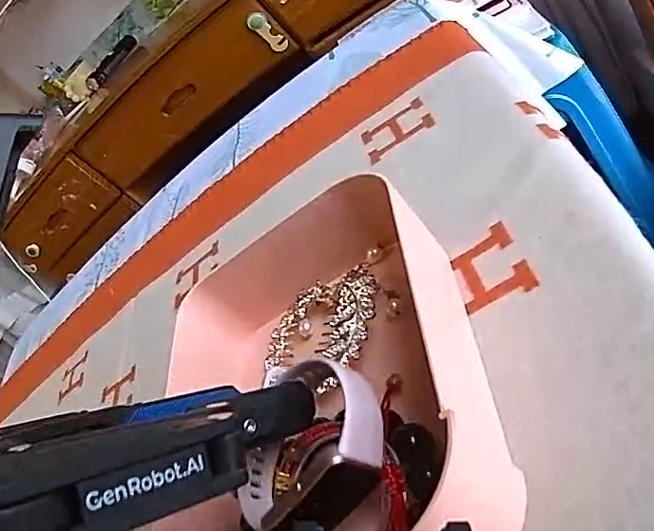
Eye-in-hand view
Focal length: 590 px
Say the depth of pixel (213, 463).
13.4 cm
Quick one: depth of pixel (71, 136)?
111.9 cm
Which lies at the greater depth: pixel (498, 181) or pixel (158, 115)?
pixel (158, 115)
